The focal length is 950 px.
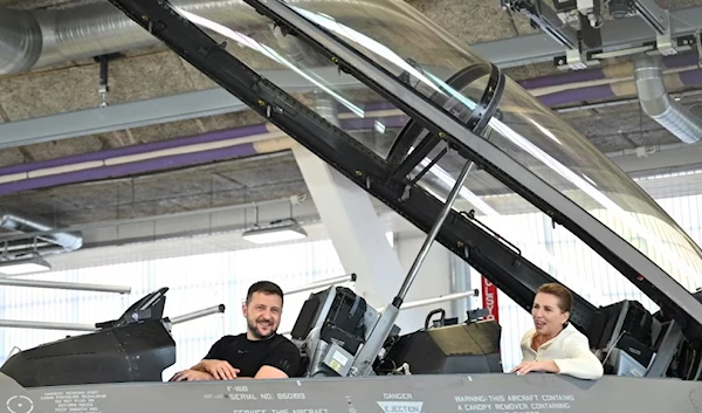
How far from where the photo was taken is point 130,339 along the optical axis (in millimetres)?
3031

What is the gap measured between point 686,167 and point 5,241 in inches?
331

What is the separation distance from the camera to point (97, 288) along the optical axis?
477cm

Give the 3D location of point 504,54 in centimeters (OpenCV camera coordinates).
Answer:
(106, -105, 658)

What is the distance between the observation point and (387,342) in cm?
398

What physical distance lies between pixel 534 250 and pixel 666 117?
3.49 metres

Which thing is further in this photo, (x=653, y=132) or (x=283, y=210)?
(x=283, y=210)

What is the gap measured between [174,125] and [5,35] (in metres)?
2.89

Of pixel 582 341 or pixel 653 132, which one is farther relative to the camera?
pixel 653 132

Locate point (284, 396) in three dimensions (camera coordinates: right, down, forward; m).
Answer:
(-0.19, 0.55, 2.74)

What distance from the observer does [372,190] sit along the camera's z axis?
12.8 ft

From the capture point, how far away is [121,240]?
1343 cm

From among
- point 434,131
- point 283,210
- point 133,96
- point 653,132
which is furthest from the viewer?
point 283,210

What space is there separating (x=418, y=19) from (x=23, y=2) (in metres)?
4.43

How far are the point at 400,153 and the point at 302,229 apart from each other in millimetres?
7618

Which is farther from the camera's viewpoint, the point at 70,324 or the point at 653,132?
the point at 653,132

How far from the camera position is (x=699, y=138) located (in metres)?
7.71

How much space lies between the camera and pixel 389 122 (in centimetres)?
352

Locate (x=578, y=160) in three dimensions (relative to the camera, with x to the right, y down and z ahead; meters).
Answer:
(0.84, -0.17, 3.53)

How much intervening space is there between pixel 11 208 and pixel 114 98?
4.55 meters

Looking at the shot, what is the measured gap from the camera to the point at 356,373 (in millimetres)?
3432

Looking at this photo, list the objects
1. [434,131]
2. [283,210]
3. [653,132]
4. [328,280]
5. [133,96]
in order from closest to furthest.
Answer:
[434,131] < [328,280] < [133,96] < [653,132] < [283,210]

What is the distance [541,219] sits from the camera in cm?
351
